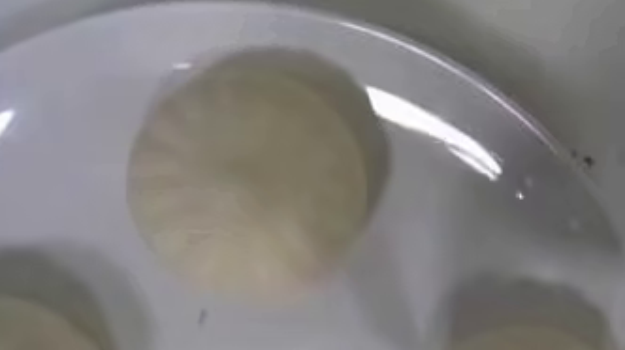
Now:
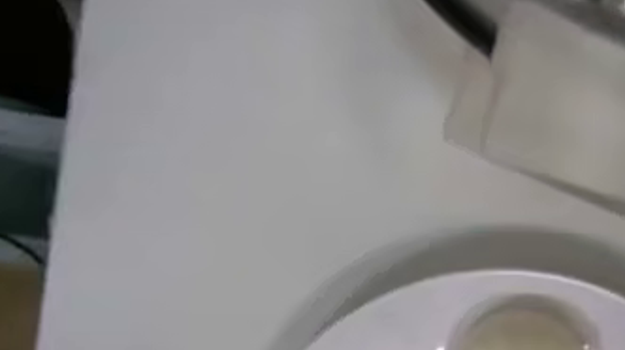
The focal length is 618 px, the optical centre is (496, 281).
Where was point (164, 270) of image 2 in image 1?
out of view
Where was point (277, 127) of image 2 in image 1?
out of view
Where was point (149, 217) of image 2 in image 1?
out of view
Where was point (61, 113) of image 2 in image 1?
out of view
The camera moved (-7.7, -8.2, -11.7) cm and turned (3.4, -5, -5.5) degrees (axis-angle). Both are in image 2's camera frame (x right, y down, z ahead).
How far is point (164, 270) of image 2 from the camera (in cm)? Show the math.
Match in image 1: out of view, so can't triangulate
Depth by eye ~ 35.0 cm
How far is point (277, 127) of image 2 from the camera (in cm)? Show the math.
Match in image 1: out of view, so can't triangulate
Depth by eye ~ 35.3 cm
